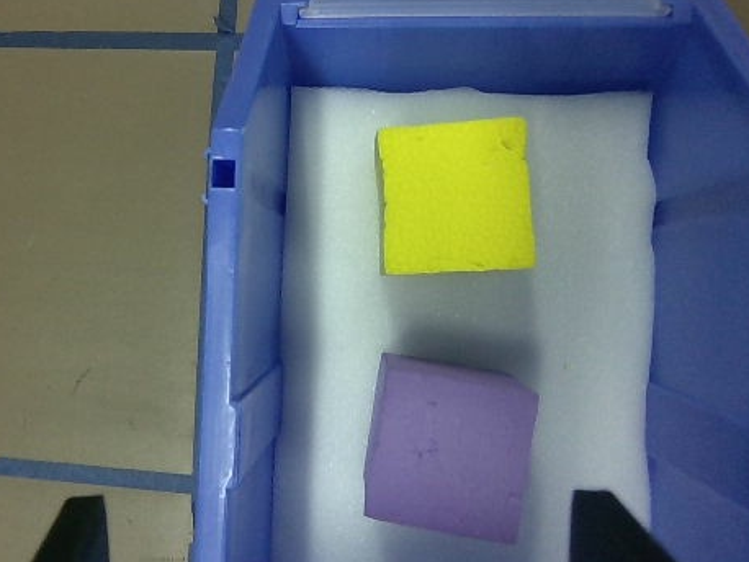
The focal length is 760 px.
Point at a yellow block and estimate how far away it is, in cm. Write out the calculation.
Position in the image: (458, 196)
Opposite edges: (381, 202), (530, 192)
Size in the image = sqrt((530 - 381)^2 + (202 - 192)^2) = 149 px
Real size: about 5.7 cm
Distance = focal length * real size / size in the image = 760 * 5.7 / 149 = 29.1 cm
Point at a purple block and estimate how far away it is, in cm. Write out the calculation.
Position in the image: (450, 450)
Opposite edges: (371, 435), (528, 463)
Size in the image = sqrt((528 - 371)^2 + (463 - 435)^2) = 159 px
Real size: about 6.0 cm
Distance = focal length * real size / size in the image = 760 * 6.0 / 159 = 28.7 cm
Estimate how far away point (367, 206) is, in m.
0.356
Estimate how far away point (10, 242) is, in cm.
41.7
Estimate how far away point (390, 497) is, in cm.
29.3
